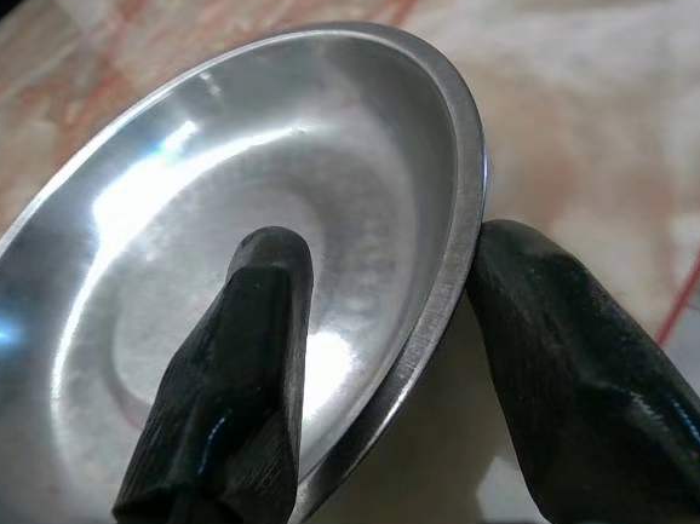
Operator: please estimate depth for pixel x=585, y=140
(in centimetres) Answer in JSON.
Robot: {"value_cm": 13.9}
Operator: distance camera pixel x=179, y=247
(in centimetres) Answer in JSON.
Robot: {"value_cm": 19.1}
Operator: What distance is pixel x=35, y=435 from the camera at? (in centimetres) Answer in JSON.
Robot: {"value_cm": 15.9}
